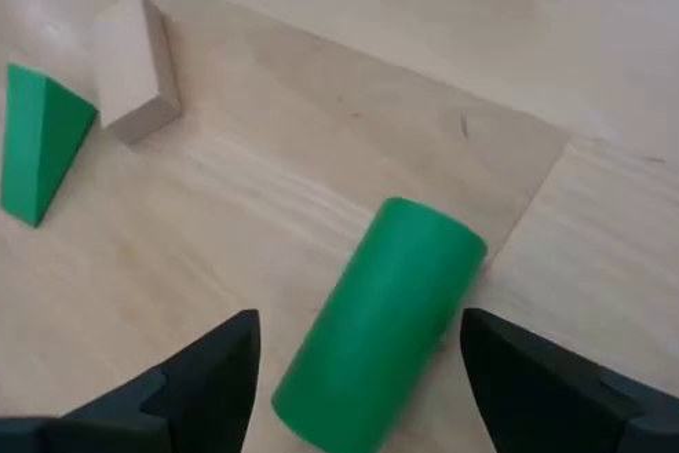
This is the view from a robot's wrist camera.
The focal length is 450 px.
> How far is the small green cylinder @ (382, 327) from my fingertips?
11 millimetres.
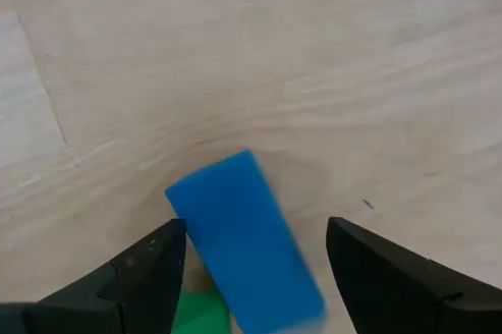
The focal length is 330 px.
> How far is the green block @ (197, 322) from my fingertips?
33 millimetres.
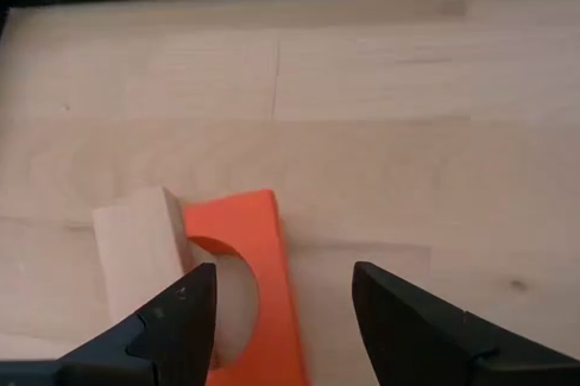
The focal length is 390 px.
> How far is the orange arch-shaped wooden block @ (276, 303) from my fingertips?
7 millimetres.
